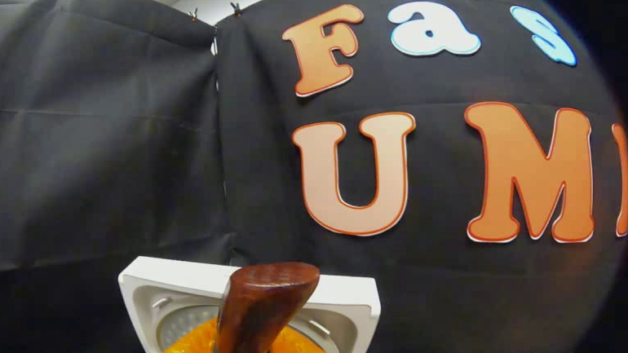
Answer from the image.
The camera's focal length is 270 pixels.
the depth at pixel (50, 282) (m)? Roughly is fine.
Around 0.30 m.
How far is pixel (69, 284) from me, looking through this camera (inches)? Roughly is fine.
Around 13 in.
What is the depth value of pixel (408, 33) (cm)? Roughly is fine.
Approximately 56 cm.
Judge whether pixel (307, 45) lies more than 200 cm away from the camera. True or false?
false
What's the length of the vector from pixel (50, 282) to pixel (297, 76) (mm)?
That's roughly 923 mm.
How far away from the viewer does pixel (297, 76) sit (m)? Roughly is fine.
The camera is 0.76 m from pixel (297, 76).
